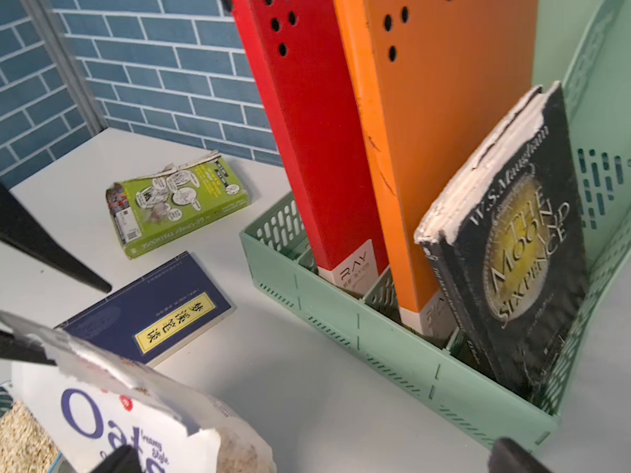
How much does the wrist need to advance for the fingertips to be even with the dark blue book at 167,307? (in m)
Close to 0.314 m.

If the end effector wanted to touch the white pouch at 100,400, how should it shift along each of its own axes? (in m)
The fingertips will meet the white pouch at 100,400 after a gripper-frame move of 0.111 m to the left, 0.064 m down and 0.075 m forward.

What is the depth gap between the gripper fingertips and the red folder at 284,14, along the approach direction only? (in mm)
233 mm more.

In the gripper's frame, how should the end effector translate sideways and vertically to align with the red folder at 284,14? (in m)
In the gripper's own frame, pointing the fingers straight at the red folder at 284,14 calls for a shift of 0.017 m to the left and 0.114 m up.

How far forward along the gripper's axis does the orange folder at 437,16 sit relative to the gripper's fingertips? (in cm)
Something like 20.6 cm.

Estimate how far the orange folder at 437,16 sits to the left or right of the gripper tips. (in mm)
82 mm to the right, more or less.

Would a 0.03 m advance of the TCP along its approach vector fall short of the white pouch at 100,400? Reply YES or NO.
YES

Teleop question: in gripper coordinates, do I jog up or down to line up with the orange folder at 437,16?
In the end effector's frame, pointing straight at the orange folder at 437,16 requires the gripper to move up.

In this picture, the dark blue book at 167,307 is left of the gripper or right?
Left, as far as I can tell.

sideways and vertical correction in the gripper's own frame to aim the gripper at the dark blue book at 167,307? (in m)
The gripper should go 0.178 m to the left and 0.175 m down.

